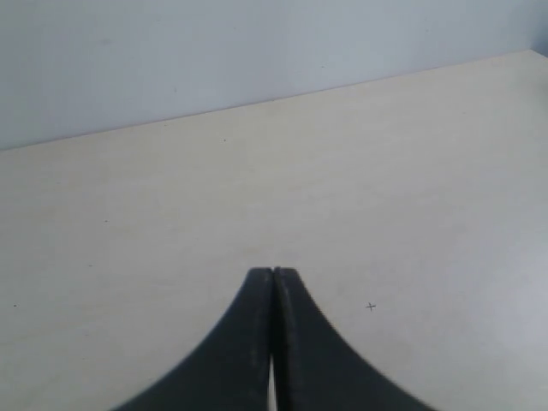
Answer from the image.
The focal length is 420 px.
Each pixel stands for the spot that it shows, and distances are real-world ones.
### distance the point at (402, 259) and the point at (294, 306)
Use a full sentence.
A string stretched from the point at (402, 259) to the point at (294, 306) would measure 39.4 centimeters.

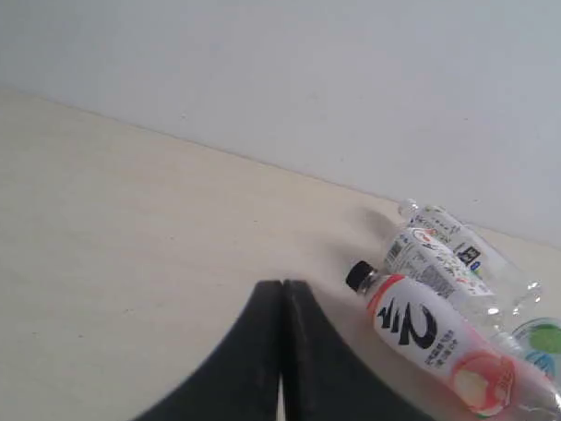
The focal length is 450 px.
### distance the point at (322, 354) and the point at (493, 374)
Use a full sentence.
A string stretched from the point at (322, 354) to the point at (493, 374) would measure 35.8 centimeters.

